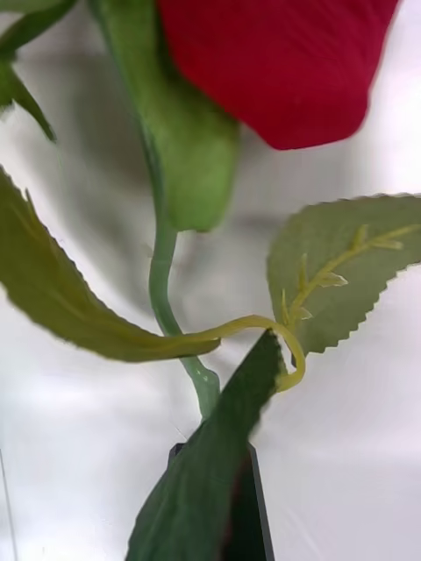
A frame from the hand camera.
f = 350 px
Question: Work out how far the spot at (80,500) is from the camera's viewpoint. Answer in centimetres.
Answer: It's roughly 12.5 centimetres from the lens.

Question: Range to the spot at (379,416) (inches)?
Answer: 3.9 inches, roughly.

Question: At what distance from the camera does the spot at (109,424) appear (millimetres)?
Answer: I'd estimate 111 millimetres.

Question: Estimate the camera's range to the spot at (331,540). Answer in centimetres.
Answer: It's about 12.0 centimetres away.

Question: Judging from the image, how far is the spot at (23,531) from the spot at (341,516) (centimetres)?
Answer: Straight line: 12.1 centimetres.

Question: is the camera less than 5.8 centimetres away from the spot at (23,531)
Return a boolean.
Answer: False

